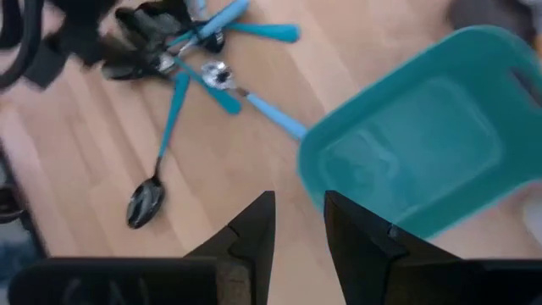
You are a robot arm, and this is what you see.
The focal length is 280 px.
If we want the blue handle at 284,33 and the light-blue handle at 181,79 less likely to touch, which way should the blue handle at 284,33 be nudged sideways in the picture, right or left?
right
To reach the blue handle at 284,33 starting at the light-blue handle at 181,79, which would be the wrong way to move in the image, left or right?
left
